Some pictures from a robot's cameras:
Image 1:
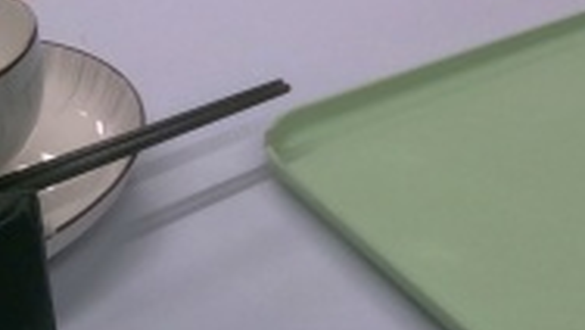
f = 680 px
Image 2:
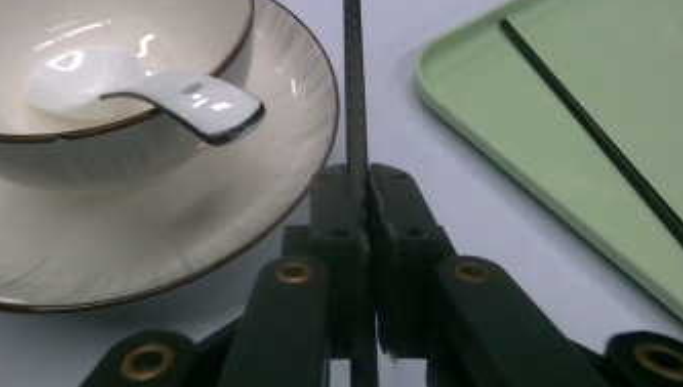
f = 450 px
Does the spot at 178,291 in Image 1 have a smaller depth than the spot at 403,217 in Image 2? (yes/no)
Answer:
no
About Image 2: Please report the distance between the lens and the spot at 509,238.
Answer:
200mm
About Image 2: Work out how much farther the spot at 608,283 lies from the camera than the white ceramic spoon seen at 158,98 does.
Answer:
86mm
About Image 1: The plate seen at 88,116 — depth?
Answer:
308mm
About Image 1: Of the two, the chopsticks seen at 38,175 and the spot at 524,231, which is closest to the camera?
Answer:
the chopsticks seen at 38,175
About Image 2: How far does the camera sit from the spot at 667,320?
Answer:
190mm
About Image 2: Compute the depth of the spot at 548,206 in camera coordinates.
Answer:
208mm
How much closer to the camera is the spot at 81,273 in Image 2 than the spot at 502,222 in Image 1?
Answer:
130mm
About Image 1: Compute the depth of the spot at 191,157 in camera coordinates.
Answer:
313mm
